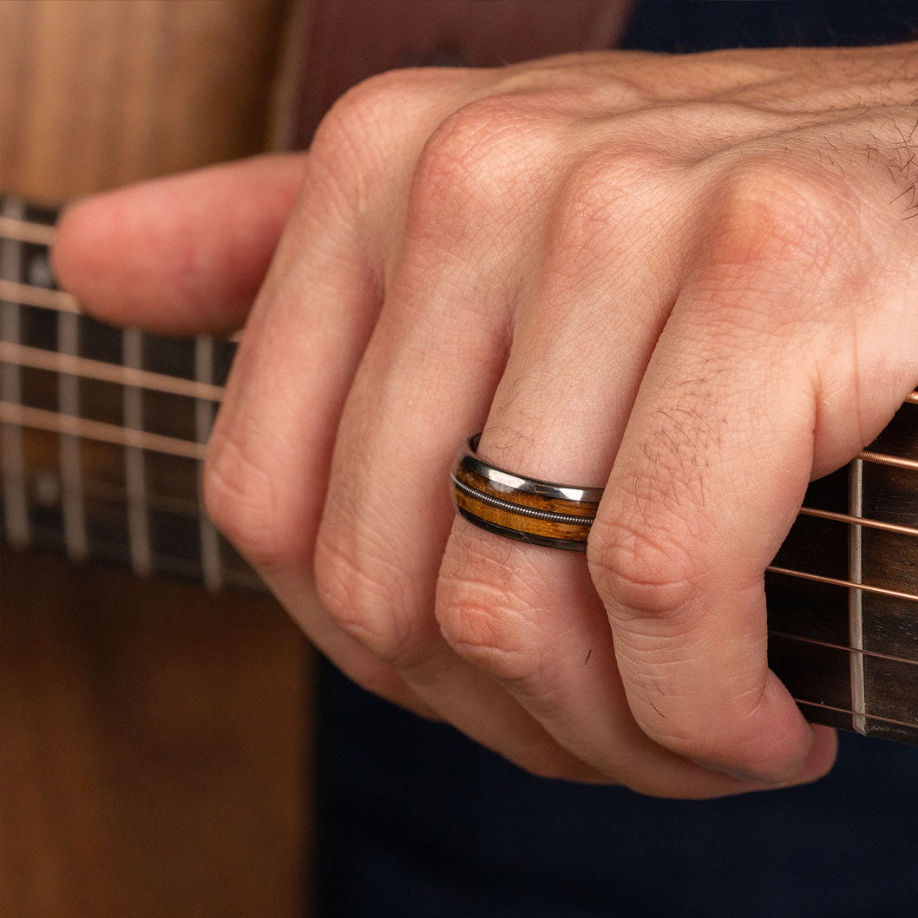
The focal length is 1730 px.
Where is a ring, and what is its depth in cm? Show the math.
Position in the image: (521, 503)
Endpoints: (452, 475), (588, 529)
Size in pixels = √((588 − 452)² + (529 − 475)²) = 146 px
Actual size ≈ 2.0 cm
Depth = focal length × actual size / size in pixels = 1730 × 2.0 / 146 = 23.7 cm
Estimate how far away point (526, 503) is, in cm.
24.0
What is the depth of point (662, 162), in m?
0.244
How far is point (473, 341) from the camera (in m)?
0.257
